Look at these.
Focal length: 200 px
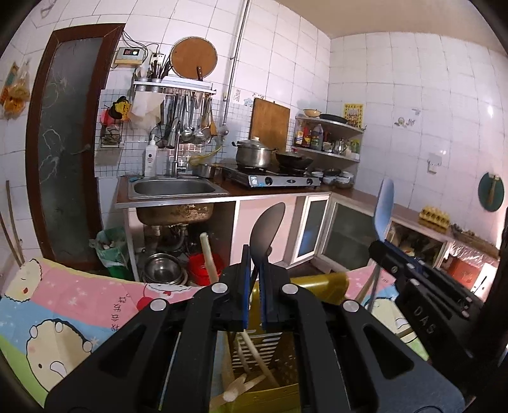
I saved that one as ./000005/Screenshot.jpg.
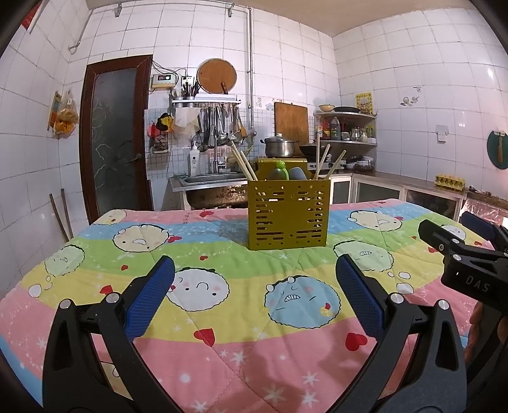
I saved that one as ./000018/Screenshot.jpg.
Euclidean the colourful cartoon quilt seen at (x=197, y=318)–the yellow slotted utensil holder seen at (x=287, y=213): 0.23 meters.
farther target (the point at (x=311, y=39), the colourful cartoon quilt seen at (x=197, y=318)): The point at (x=311, y=39).
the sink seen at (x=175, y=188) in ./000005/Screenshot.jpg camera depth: 1.02 meters.
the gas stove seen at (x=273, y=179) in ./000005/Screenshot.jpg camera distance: 1.23 meters.
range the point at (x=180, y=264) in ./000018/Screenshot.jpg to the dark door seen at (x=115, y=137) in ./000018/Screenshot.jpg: 1.53 meters.
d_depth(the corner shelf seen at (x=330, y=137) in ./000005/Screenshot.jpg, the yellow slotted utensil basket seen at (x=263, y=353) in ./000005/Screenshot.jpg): 1.71 meters.
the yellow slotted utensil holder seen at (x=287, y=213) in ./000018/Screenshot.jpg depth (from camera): 0.35 meters.
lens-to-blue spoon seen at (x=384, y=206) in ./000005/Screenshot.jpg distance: 0.15 meters.
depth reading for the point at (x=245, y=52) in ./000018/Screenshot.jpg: 1.53 meters.
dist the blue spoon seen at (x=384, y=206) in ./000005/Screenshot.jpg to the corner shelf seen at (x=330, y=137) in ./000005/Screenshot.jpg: 1.99 meters.
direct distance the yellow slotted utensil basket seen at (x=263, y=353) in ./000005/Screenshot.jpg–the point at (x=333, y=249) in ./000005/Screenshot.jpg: 1.59 meters.
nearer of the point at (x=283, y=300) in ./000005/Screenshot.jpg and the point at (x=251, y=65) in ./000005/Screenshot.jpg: The point at (x=283, y=300) in ./000005/Screenshot.jpg.
